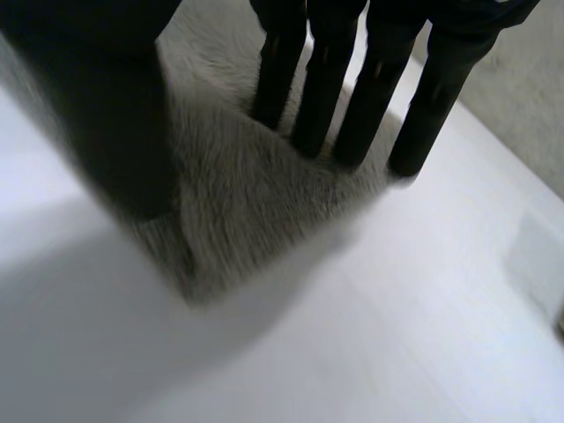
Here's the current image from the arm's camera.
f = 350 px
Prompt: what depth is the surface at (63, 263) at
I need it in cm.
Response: 11.0 centimeters

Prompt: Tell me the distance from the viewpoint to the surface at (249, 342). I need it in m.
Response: 0.126 meters

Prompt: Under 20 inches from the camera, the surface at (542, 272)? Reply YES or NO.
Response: YES

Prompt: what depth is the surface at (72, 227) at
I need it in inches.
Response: 4.7 inches

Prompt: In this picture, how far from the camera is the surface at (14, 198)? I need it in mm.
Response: 114 millimeters

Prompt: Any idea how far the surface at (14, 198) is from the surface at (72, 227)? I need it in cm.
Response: 2.0 centimeters

